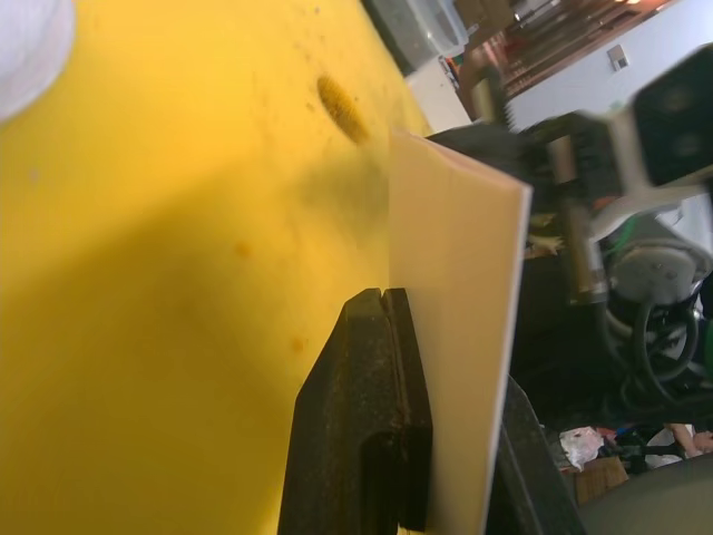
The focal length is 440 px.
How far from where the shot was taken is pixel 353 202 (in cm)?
21.7

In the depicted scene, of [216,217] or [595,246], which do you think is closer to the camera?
[216,217]

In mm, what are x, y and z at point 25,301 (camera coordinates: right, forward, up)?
(-68, 89, -6)

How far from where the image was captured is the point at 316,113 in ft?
0.720

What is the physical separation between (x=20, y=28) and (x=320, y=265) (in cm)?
11.2

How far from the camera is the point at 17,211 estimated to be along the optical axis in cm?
9.5

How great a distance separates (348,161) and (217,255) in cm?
11.2

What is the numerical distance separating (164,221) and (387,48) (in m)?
0.305

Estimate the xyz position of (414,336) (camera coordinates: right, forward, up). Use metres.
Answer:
(0.009, 0.070, -0.010)

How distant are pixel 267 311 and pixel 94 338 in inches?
2.18

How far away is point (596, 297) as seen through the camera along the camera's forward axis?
0.183m

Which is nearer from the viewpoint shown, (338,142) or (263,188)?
(263,188)

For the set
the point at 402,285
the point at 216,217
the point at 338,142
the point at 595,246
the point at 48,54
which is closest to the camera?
the point at 402,285

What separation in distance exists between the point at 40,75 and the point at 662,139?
0.676 ft

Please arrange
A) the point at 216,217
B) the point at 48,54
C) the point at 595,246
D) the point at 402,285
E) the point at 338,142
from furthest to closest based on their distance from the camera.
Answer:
the point at 338,142 → the point at 595,246 → the point at 216,217 → the point at 48,54 → the point at 402,285

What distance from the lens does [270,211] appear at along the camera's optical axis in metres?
0.162

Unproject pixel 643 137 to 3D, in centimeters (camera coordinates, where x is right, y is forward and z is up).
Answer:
(11.8, 17.8, 5.5)

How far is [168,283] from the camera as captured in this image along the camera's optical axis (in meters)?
0.118

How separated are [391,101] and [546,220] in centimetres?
17.6

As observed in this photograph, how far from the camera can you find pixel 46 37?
0.335 ft

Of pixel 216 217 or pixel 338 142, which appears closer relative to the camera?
pixel 216 217

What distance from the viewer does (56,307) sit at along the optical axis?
3.69 inches

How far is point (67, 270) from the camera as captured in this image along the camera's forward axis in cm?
9.8
